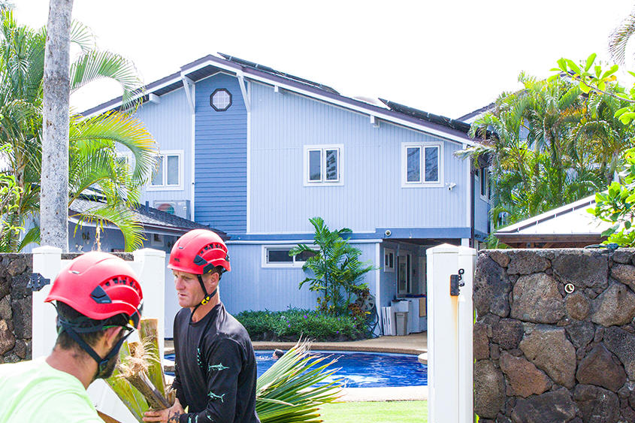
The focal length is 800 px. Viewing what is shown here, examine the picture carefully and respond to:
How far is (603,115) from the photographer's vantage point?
22.8m

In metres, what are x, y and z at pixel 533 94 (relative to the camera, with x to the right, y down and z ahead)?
(5.89, -3.20, 22.87)

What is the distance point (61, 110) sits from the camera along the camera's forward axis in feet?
27.9

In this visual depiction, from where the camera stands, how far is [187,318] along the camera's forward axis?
149 inches

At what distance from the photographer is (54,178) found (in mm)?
8442

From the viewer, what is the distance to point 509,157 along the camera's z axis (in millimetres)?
23209

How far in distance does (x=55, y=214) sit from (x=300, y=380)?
16.5 feet

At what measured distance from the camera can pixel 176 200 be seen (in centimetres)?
2447

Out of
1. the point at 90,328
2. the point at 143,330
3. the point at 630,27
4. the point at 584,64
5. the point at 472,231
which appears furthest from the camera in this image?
the point at 472,231

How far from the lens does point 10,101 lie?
12.4m

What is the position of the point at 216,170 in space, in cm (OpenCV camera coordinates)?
(-308, -123, 2417)

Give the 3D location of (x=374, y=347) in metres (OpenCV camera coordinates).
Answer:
(1.39, 3.34, 19.66)

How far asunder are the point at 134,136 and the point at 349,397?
5.33 m

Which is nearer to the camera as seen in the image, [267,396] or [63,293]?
[63,293]

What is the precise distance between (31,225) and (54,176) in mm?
7824

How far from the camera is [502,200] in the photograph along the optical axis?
24.2 meters

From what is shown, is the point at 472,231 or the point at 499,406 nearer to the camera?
the point at 499,406

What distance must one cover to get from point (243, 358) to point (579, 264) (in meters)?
2.03

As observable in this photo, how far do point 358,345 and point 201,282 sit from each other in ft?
55.2

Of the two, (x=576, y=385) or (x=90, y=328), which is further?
(x=576, y=385)

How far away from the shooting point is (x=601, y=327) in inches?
175

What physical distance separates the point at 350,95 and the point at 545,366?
19.7m

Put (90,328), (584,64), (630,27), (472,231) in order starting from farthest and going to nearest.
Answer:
(472,231), (630,27), (584,64), (90,328)
